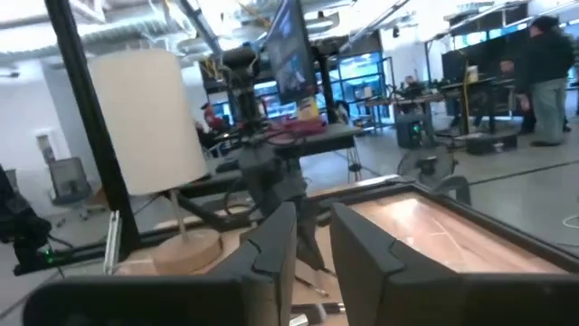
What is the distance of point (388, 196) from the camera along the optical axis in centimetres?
75.4

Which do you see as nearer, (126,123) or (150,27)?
(126,123)

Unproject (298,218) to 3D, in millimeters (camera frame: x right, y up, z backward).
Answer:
(18, -88, -480)

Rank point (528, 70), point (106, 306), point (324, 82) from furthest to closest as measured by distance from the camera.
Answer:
1. point (528, 70)
2. point (324, 82)
3. point (106, 306)

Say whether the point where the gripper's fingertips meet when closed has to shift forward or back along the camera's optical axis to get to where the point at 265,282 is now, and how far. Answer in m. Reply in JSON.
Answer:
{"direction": "back", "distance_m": 0.058}

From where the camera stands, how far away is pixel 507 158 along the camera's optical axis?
11.108 ft

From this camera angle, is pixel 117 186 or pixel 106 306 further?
pixel 117 186

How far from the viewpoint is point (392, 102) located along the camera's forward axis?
462.3 cm

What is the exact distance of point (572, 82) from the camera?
336.9cm

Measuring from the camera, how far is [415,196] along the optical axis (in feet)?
2.368

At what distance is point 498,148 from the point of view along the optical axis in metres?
3.696

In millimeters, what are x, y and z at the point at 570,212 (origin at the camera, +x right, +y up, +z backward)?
(1975, -331, -2031)

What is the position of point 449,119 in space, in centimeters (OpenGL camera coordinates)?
(248.5, 70.4, -448.8)

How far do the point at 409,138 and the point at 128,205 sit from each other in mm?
4208

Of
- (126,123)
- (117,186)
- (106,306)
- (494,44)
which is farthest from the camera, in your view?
(494,44)

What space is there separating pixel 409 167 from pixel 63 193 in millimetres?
4413

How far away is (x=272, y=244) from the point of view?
0.071m

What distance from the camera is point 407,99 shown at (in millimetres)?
4460

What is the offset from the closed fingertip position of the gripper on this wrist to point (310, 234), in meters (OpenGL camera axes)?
(0.026, -0.092, -0.359)

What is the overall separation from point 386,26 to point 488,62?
64.54 inches

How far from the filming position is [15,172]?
4074mm

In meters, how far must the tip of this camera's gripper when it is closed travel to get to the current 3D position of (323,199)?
0.687

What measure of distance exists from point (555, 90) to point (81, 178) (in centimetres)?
600.1

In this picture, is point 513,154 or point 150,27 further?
point 150,27

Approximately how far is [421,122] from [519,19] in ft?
6.807

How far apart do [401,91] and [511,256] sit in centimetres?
456.1

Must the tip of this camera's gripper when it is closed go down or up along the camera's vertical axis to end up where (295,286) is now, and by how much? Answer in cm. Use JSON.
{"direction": "down", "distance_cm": 17.0}
